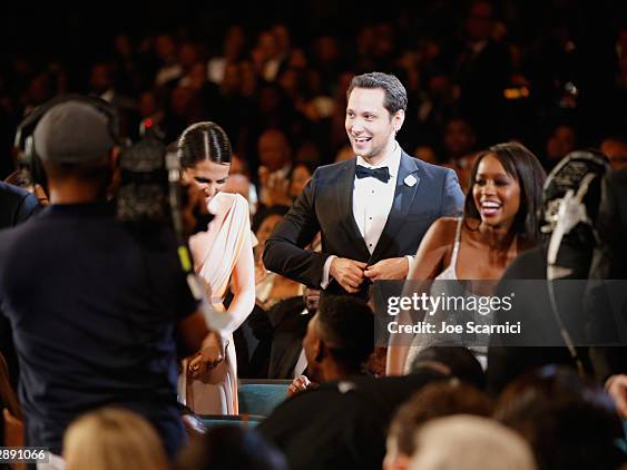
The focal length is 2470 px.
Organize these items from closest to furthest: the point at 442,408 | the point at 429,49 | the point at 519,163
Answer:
the point at 442,408 → the point at 519,163 → the point at 429,49

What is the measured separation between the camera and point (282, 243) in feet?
34.8

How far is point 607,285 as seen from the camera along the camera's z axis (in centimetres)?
722

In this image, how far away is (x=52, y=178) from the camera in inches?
263

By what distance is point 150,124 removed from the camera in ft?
23.2

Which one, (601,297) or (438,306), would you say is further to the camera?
(438,306)

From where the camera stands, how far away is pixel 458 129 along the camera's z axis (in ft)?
57.9

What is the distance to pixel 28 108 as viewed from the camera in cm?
2081

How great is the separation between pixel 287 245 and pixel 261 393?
3.16ft

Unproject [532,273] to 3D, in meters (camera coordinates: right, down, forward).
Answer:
(0.67, 0.12, 7.57)

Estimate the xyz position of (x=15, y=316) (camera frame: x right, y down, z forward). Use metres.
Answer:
(-0.80, 0.22, 6.61)

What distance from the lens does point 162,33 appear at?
960 inches

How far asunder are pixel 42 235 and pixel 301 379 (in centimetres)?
403

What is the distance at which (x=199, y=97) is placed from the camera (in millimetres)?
20719

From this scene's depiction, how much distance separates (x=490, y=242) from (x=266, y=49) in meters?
13.4

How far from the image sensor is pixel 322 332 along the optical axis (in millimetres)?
7426

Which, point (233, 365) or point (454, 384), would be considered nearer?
point (454, 384)

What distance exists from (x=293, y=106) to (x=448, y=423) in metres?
15.0

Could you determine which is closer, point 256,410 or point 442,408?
point 442,408

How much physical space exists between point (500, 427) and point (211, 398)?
525cm

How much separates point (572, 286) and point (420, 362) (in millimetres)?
508

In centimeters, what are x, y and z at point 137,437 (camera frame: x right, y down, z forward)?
(-39, 45, 555)

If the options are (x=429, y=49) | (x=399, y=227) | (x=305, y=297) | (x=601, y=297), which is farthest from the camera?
(x=429, y=49)
